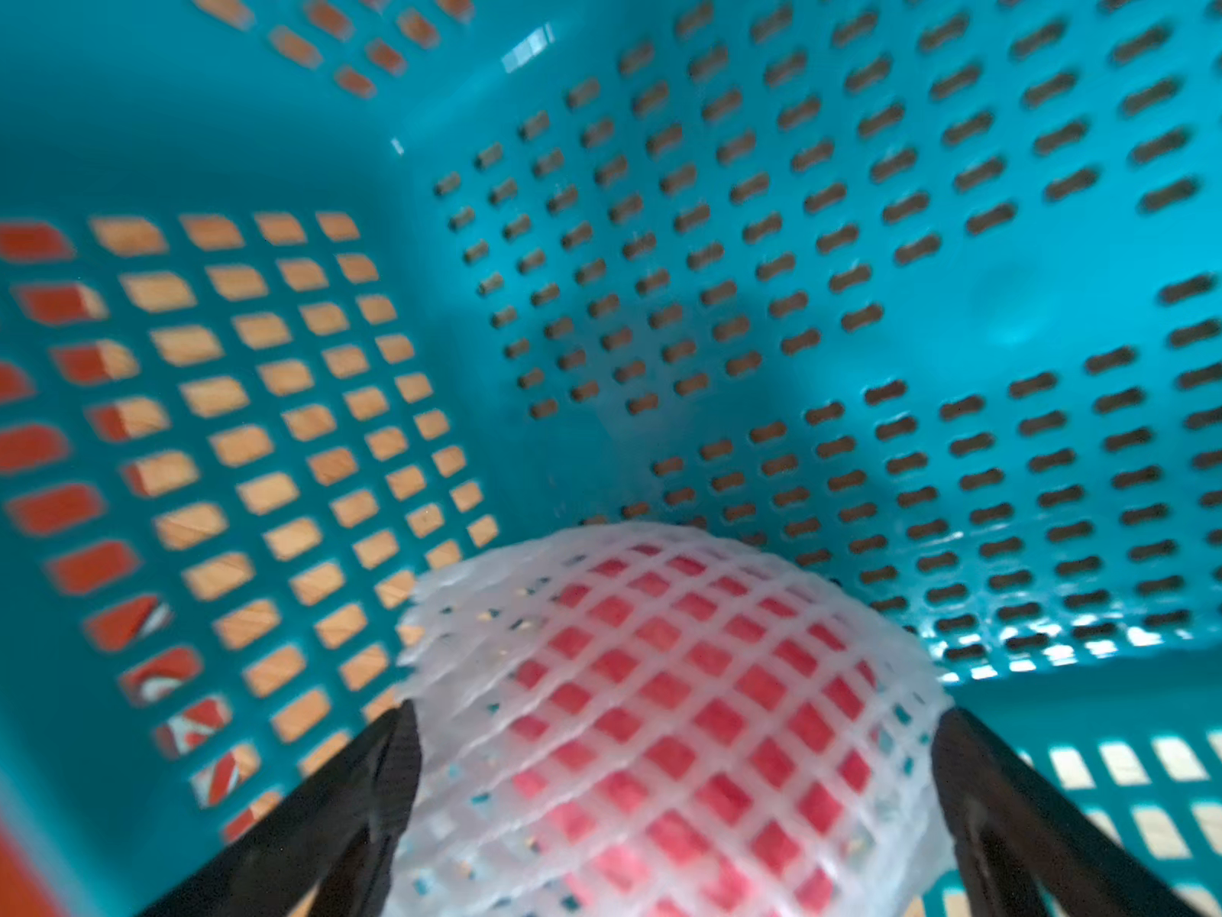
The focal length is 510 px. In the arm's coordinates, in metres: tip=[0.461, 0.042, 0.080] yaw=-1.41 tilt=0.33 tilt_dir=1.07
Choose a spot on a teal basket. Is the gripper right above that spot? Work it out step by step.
Teal basket: at (969, 277)
Spot straight below the gripper: (679, 734)
Error right in the image ≈ 0.052 m
Error up in the image ≈ 0.077 m
Image right, in the arm's axes = (cos(yaw), sin(yaw)) = (cos(-1.41), sin(-1.41)) = (0.160, -0.987)
Image up, in the arm's axes = (-sin(yaw), cos(yaw)) = (0.987, 0.160)
Move = error right × image right + error up × image up = 0.052 × (0.160, -0.987) + 0.077 × (0.987, 0.160) = (0.084, -0.039) m
Target = tip + move = (0.461, 0.042) + (0.084, -0.039) = (0.545, 0.003) m
Length of the move = √(0.084² + (-0.039)²) = 0.093 m
Lined up (within 0.02 m)? 0.093 ≥ 0.02, so no
